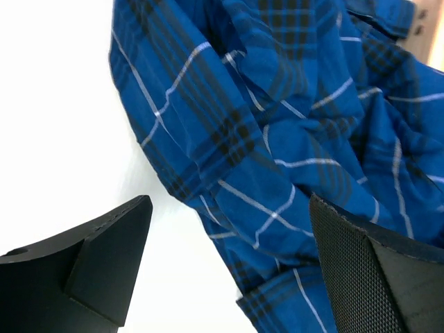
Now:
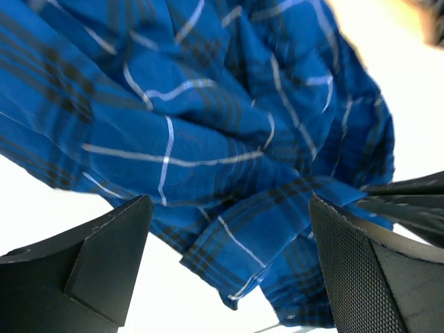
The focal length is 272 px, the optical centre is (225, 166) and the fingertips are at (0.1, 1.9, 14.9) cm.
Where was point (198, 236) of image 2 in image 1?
[264, 281]
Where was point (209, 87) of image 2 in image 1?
[329, 164]
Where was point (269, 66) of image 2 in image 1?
[391, 149]
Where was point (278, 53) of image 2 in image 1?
[405, 140]
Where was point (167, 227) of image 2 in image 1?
[239, 261]
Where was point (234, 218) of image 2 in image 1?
[308, 276]
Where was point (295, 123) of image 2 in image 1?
[401, 209]
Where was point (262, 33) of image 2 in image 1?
[394, 116]
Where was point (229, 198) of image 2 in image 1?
[306, 263]
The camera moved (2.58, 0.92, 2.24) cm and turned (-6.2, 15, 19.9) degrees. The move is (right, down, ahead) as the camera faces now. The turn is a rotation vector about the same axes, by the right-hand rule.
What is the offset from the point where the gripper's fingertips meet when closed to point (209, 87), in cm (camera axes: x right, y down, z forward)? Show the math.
Match in image 1: (329, 164)
Lens distortion: small
Without the rotation = (329, 164) rotated by (6.2, -15, -19.9) degrees = (244, 114)
Shift in x = 244 - 209 = 35 px
Pixels from centre = 244 - 225 = 19 px
Depth = (focal length × move right - pixels from centre × move ahead) / shift = (272 × 2.58 - 19 × 2.24) / 35 = (701.76 - 42.56) / 35 = 659.2 / 35 = 18.8 cm
Right of the camera = (x - centre x) × depth / focal length = (209 - 225) × 18.8 / 272 = -1.1 cm
Down from the camera = (y - centre y) × depth / focal length = (87 - 166) × 18.8 / 272 = -5.5 cm
From the fingertips = (right, down, depth) - fingertips = (-1.1, -5.5, 18.8) - (0.1, 1.9, 14.9) = (-1.2, -7.4, 3.9) cm
Is that point where the fingertips would close? no
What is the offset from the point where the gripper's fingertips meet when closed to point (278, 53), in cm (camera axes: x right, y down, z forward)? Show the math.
Match in image 1: (405, 140)
Lens distortion: small
Without the rotation = (405, 140) rotated by (6.2, -15, -19.9) degrees = (299, 72)
Shift in x = 299 - 278 = 21 px
Pixels from centre = 299 - 225 = 74 px
Depth = (focal length × move right - pixels from centre × move ahead) / shift = (272 × 2.58 - 74 × 2.24) / 21 = (701.76 - 165.76) / 21 = 536 / 21 = 25.5 cm
Right of the camera = (x - centre x) × depth / focal length = (278 - 225) × 25.5 / 272 = 5.0 cm
Down from the camera = (y - centre y) × depth / focal length = (53 - 166) × 25.5 / 272 = -10.6 cm
From the fingertips = (right, down, depth) - fingertips = (5.0, -10.6, 25.5) - (0.1, 1.9, 14.9) = (4.9, -12.5, 10.6) cm
Is that point where the fingertips would close? no
